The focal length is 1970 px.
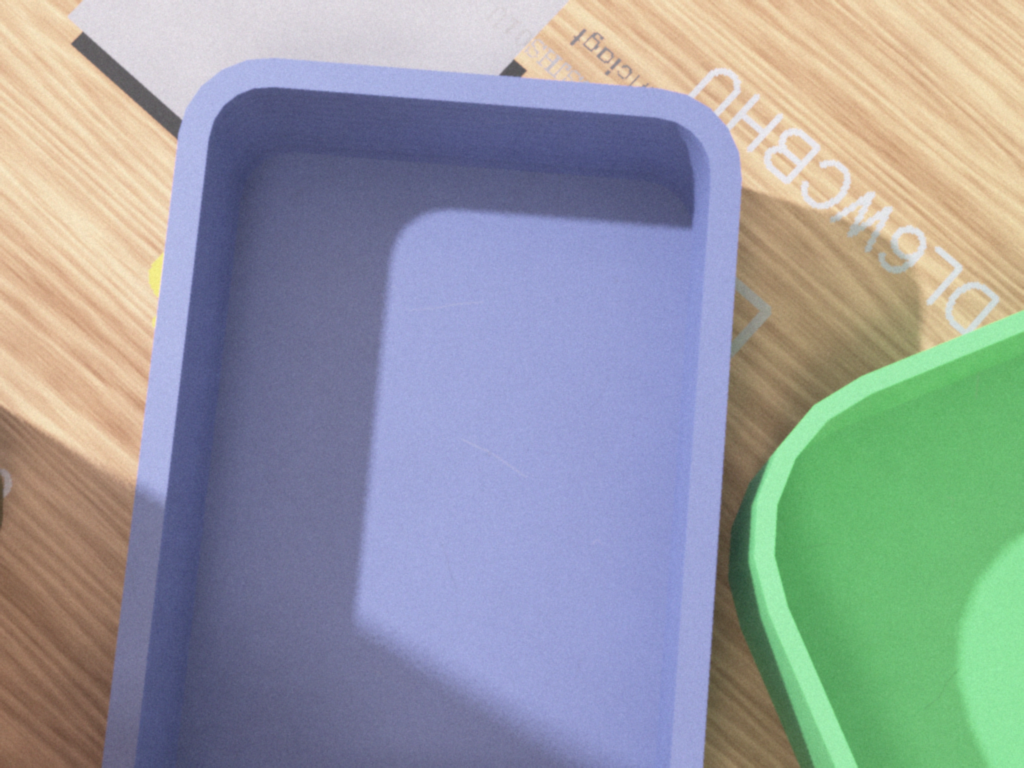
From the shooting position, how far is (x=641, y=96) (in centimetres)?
38.5

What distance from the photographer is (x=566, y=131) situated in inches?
15.66

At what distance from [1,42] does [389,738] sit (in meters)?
0.18

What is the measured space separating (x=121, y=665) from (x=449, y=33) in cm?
16.0

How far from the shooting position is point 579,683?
40.7cm

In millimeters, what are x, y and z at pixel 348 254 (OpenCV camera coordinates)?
(-35, -28, 424)

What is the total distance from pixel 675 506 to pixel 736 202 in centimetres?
6.7

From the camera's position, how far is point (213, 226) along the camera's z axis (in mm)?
397

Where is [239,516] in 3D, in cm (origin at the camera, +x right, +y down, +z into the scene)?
(-5.7, 2.8, 41.4)

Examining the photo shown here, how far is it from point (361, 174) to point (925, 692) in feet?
0.53

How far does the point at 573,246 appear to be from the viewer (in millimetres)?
424

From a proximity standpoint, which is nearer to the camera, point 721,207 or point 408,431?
point 721,207

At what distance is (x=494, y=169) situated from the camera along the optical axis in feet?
1.40

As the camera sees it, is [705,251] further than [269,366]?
No

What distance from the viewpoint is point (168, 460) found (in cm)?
37.3

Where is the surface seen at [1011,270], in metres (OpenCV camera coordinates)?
(0.108, -0.025, 0.426)

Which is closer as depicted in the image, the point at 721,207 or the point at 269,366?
the point at 721,207

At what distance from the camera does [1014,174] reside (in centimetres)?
43.0

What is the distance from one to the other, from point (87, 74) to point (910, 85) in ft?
0.60

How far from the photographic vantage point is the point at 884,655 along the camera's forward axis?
1.339 ft

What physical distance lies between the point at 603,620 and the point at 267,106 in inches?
4.97
